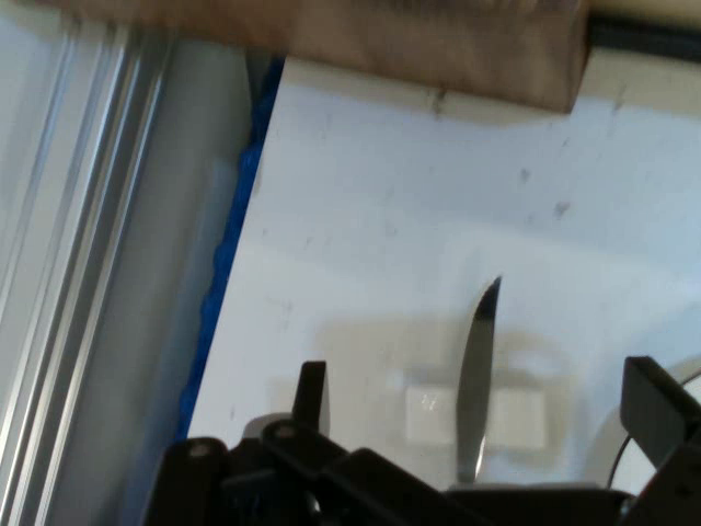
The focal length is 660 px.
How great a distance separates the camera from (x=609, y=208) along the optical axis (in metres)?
0.358

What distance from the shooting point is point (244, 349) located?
0.416m

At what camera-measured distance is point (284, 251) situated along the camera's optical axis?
414 mm

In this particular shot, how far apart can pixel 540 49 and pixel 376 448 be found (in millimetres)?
233

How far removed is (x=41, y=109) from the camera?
0.469 meters

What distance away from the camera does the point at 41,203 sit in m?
0.462

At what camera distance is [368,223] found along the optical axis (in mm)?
399

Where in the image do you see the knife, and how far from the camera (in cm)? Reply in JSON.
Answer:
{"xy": [478, 373], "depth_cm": 35.8}

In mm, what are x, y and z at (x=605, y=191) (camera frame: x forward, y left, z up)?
(360, -137, 38)

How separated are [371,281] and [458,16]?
171 millimetres

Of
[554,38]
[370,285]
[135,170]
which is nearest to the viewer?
[554,38]

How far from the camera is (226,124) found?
23.44 inches

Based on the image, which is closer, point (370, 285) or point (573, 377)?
point (573, 377)

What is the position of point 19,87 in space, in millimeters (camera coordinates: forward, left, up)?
(477, 237, 125)

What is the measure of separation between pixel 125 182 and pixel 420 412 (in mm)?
264

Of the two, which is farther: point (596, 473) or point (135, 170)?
point (135, 170)

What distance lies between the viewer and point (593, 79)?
364mm

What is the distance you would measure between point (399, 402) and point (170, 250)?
11.31 inches
